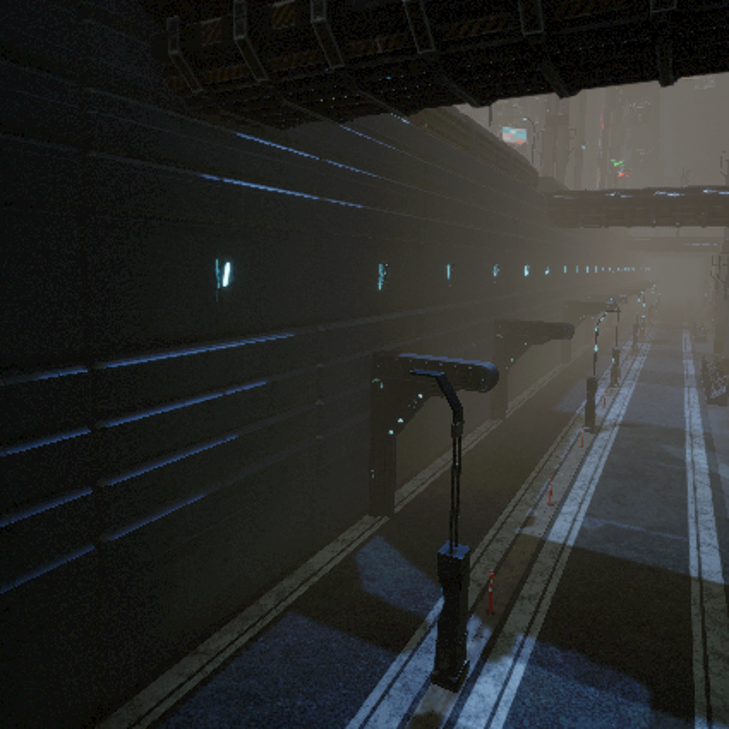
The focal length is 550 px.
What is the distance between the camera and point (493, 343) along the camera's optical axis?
26.4 metres

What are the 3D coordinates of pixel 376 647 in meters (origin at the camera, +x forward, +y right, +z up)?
(11.32, 0.26, -5.55)

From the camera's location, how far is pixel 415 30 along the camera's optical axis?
644 centimetres

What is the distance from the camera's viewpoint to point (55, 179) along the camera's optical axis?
7.60 metres

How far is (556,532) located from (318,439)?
748 cm

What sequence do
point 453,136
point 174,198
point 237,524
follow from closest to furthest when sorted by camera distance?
point 174,198
point 237,524
point 453,136

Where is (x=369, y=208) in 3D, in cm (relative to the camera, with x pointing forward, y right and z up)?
(1502, 16, 439)

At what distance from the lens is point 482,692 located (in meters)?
10.2

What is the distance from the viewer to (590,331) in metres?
52.3

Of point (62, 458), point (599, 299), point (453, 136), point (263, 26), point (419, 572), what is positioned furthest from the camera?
point (599, 299)

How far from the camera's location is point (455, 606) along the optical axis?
991 cm

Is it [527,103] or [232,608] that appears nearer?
[232,608]

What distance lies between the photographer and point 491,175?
23.7m

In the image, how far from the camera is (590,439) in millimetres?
24115

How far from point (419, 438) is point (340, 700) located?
11.0 meters

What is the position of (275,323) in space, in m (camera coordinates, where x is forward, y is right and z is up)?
(12.41, -1.99, 0.97)

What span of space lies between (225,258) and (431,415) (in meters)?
12.2

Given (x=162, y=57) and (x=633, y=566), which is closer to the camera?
(x=162, y=57)

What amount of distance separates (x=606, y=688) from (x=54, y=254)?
11.8 m

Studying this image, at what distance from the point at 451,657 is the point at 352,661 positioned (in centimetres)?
203

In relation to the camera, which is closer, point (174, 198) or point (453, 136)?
point (174, 198)

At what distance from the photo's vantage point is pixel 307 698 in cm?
1006

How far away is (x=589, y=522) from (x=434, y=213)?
11095 mm
